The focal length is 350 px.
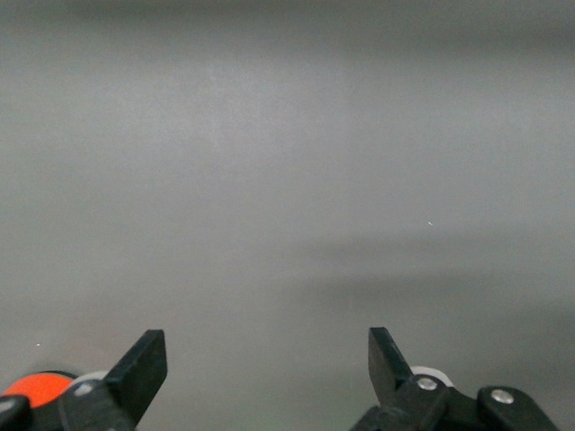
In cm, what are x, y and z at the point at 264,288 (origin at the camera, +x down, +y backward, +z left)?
(11.9, -60.0, 4.4)

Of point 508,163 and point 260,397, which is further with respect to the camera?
point 260,397

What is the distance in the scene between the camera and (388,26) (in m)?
0.53

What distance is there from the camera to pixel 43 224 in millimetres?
583

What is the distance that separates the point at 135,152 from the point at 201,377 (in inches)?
16.24

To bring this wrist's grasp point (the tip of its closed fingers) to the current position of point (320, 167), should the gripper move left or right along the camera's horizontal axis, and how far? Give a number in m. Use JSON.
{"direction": "right", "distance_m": 0.059}

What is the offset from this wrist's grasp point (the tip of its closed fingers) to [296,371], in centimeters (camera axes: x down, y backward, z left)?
(21.2, -46.2, -2.1)

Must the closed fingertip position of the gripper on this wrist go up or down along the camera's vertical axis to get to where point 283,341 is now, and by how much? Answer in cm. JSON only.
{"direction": "down", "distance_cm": 15.5}

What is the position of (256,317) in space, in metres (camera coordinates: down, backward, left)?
(0.172, -0.609, 0.059)

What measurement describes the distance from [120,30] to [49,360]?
580 millimetres

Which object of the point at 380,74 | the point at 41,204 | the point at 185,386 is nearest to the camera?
the point at 380,74

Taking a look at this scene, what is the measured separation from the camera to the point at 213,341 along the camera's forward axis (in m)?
0.62

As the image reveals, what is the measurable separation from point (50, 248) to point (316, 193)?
46.2 centimetres

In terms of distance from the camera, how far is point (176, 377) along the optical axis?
630 mm

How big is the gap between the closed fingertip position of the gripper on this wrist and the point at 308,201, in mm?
422

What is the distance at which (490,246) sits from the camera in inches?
23.06

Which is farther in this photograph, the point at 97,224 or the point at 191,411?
the point at 191,411

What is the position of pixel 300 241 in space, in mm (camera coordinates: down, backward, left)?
(38, -586, -17)

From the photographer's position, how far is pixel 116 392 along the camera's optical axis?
11.3 centimetres

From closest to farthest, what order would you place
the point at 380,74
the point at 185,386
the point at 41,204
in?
the point at 380,74 < the point at 41,204 < the point at 185,386

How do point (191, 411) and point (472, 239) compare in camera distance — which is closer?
point (472, 239)

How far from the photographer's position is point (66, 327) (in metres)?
0.61

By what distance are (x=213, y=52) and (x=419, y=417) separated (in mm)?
565

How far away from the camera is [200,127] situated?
55.6cm

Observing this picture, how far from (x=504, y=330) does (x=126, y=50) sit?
0.79m

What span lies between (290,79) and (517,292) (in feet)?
1.73

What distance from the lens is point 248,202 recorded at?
1.887 feet
